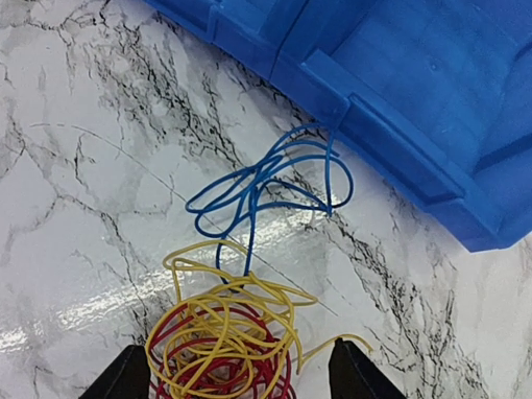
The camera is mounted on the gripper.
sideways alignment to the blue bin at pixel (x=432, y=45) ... 0.15 meters right
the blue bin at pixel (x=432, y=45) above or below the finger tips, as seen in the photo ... above
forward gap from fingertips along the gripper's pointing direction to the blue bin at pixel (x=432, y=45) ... 0.19 meters
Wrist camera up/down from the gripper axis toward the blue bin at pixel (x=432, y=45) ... up
